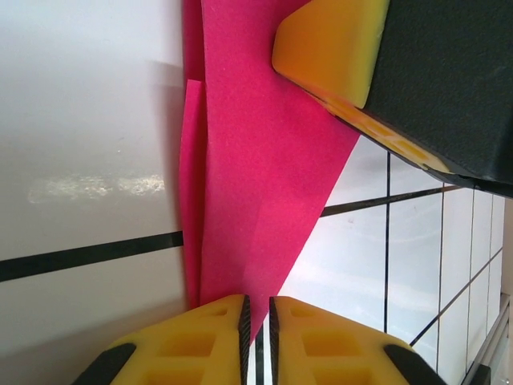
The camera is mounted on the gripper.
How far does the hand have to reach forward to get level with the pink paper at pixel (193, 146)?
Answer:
1.1 centimetres
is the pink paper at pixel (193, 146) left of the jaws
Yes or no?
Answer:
Yes
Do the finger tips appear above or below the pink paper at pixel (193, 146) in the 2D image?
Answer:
Below
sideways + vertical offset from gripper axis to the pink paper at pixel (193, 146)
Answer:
Left 1.8 centimetres, then up 4.7 centimetres
